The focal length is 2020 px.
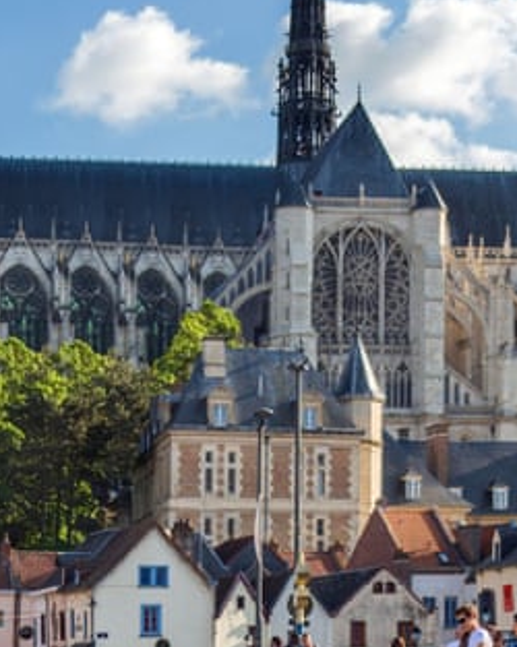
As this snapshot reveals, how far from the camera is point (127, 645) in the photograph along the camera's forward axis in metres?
65.9

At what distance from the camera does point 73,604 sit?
72245mm

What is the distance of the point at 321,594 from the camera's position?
2728 inches

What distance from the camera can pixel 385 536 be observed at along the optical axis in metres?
72.8

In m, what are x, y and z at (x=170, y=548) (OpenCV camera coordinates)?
(-2.92, 7.45, 66.92)

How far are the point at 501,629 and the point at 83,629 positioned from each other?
1495 cm

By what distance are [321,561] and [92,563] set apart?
1205 centimetres

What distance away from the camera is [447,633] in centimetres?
6869

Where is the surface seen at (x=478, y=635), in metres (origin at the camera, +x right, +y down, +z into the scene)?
(2.35, 3.33, 21.37)

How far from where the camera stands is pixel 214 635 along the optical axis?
220 ft

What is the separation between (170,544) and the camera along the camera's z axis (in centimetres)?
6687

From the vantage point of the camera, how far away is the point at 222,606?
68.0 metres

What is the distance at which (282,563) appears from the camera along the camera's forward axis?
7409 centimetres

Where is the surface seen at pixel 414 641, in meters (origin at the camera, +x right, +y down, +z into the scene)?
(5.14, 10.53, 66.34)
